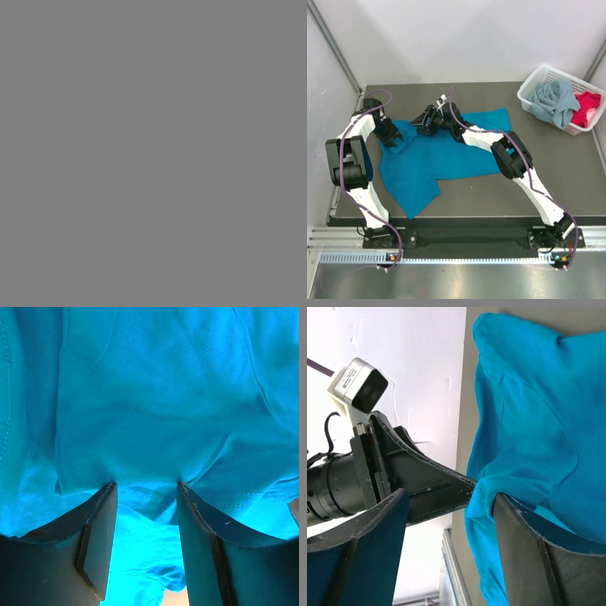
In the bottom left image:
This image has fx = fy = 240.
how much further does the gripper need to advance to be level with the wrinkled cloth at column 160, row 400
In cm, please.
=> Approximately 4.6cm.
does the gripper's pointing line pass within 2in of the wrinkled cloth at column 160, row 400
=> Yes.
